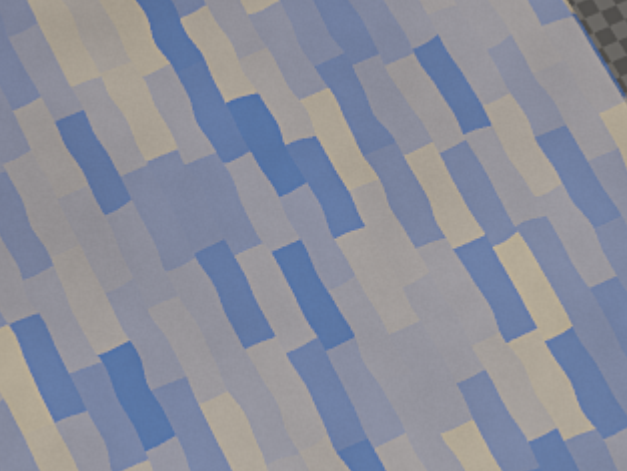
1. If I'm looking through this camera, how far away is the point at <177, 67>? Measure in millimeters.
It's 742 millimetres away.
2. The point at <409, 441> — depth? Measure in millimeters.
Maybe 702 millimetres.
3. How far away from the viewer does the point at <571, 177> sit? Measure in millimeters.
Roughly 737 millimetres.
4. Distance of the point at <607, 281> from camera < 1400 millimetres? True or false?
True
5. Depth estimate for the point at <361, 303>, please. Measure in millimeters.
Roughly 717 millimetres from the viewpoint.
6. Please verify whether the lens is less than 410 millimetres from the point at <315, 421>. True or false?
False
